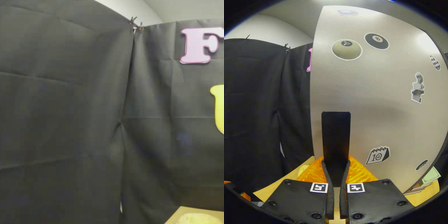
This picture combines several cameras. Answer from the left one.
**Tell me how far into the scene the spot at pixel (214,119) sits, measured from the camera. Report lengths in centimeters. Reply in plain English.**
Relative to the camera, the spot at pixel (214,119) sits at a depth of 77.3 cm.

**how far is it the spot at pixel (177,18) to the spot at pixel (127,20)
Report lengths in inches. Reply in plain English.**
Going straight from the spot at pixel (177,18) to the spot at pixel (127,20) covers 45.6 in.

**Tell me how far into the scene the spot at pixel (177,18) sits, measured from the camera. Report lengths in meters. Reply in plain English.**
The distance between the lens and the spot at pixel (177,18) is 1.961 m.

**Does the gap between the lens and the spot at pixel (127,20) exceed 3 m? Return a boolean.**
false

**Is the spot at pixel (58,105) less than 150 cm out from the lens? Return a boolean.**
true

